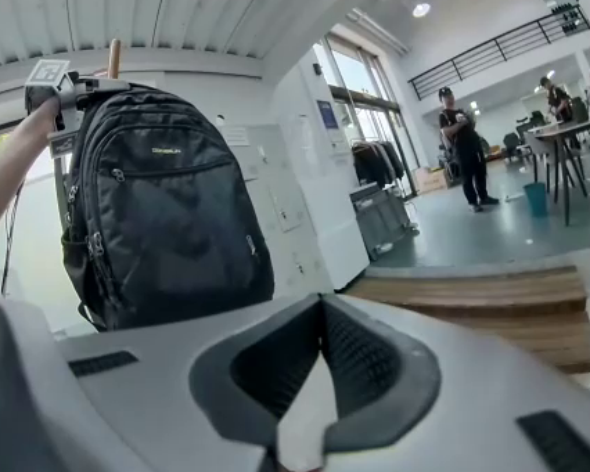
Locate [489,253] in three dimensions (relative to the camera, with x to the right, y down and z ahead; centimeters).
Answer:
(152.2, 22.4, 126.7)

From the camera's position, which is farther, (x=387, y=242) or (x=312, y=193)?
(x=387, y=242)

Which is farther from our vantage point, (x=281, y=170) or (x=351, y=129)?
(x=351, y=129)

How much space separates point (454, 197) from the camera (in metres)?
3.179

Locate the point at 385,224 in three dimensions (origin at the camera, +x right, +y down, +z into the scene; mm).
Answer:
(1123, -111, 2445)

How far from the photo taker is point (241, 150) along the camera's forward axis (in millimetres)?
1454

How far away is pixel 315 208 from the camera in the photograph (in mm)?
1824

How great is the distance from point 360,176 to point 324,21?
2.190 metres

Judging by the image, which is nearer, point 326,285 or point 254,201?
point 254,201

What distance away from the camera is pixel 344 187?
6.650ft

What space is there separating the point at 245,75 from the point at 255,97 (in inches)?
11.35

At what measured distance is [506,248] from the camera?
118.4 cm

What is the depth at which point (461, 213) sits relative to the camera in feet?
7.601

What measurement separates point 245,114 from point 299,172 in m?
0.899

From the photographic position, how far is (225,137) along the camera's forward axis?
1375mm

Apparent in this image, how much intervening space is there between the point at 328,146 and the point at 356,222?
48.48 inches

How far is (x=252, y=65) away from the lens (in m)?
1.869
